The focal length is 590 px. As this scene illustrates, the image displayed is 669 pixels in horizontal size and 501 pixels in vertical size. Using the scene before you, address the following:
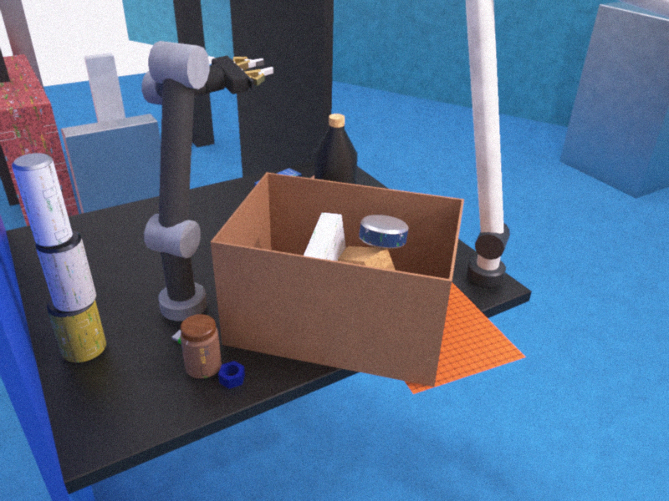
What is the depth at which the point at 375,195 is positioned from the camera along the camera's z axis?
110.4cm

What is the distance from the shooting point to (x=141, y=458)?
2.854 ft

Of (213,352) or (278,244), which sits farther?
(278,244)

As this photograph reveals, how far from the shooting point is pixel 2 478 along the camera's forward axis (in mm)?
1781

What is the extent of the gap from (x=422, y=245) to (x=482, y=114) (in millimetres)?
266

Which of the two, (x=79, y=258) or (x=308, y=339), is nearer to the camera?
(x=79, y=258)

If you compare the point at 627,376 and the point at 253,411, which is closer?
the point at 253,411

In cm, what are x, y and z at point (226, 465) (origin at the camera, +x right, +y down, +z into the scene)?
(-33.9, 67.4, 183.7)

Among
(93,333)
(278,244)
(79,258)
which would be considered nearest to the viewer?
(79,258)

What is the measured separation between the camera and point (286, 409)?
2.028m

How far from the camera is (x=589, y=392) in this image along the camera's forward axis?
6.974 ft

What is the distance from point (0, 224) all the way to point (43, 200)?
0.468m

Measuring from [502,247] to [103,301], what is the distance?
0.789 metres

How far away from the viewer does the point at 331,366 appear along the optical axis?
1012 millimetres

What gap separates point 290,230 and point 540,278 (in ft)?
6.036

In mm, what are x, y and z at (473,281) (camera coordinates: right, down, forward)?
(289, 65, 1217)

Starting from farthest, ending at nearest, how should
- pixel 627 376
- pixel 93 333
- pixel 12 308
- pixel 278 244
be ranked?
pixel 627 376 > pixel 278 244 > pixel 93 333 > pixel 12 308

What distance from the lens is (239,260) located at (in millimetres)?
937

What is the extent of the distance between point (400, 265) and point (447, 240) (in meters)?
0.111

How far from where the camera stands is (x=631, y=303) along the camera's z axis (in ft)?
8.410

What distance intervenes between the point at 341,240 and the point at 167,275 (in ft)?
1.063

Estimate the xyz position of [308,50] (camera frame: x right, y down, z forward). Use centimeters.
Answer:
(-8.5, -67.1, 196.6)

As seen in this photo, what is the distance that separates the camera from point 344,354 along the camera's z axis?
3.247 ft
